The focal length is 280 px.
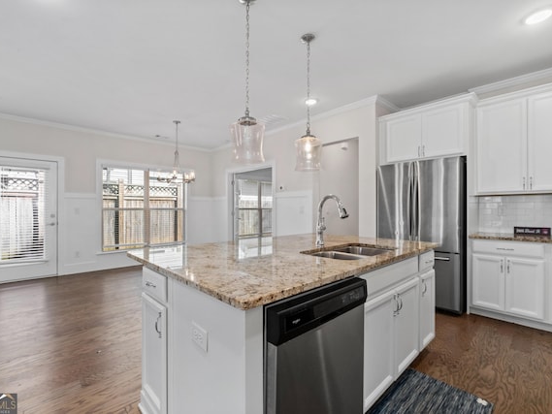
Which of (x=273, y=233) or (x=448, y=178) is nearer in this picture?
(x=448, y=178)

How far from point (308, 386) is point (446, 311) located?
2.89 meters

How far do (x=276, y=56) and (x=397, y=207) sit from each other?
7.62 feet

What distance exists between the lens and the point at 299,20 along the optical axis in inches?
89.3

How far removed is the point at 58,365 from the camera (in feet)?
6.86

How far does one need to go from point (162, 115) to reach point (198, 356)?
426cm

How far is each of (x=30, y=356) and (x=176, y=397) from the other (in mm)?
1792

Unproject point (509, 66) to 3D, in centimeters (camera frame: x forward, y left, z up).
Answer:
(308, -252, 152)

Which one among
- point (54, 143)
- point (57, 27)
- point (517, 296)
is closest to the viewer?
point (57, 27)

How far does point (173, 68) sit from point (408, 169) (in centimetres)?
302

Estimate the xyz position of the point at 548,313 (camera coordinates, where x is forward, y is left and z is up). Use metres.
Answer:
(2.78, -2.63, -1.03)

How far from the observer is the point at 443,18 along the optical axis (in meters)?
2.29

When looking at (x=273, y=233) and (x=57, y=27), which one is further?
(x=273, y=233)

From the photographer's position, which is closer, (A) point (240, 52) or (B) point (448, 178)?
(A) point (240, 52)

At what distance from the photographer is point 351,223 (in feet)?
15.3

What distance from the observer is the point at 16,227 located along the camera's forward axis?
443 centimetres

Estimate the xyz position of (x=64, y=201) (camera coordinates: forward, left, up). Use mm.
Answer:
(4896, 3872, 106)

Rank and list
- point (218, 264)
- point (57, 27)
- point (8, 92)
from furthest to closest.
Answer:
1. point (8, 92)
2. point (57, 27)
3. point (218, 264)

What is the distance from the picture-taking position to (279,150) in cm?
526

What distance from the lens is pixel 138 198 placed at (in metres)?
5.88

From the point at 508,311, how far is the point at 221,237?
551cm

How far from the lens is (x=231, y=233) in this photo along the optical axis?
6.79 metres

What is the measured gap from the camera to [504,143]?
3.18m
